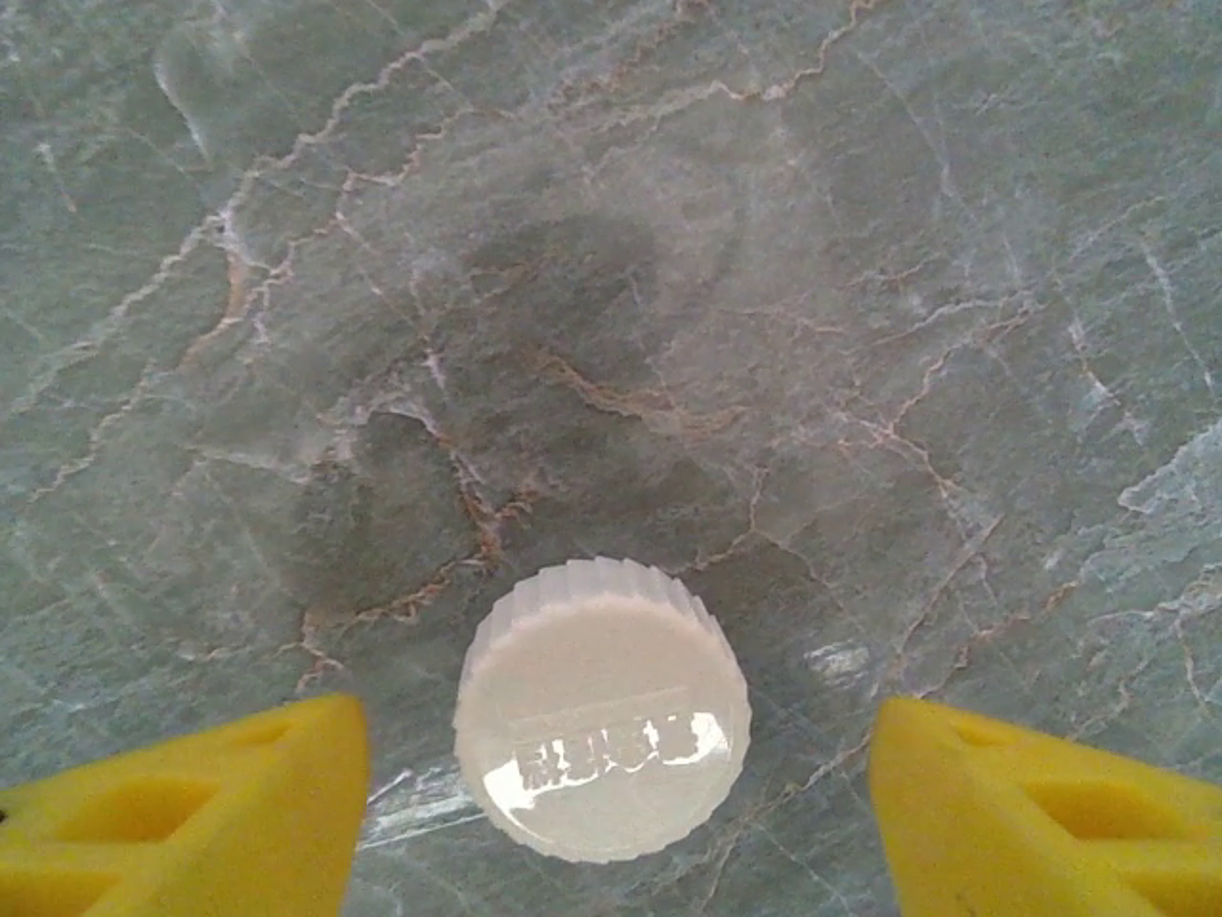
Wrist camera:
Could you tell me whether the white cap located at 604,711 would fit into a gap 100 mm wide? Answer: Yep.
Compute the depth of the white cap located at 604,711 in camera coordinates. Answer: ~0.100 m.
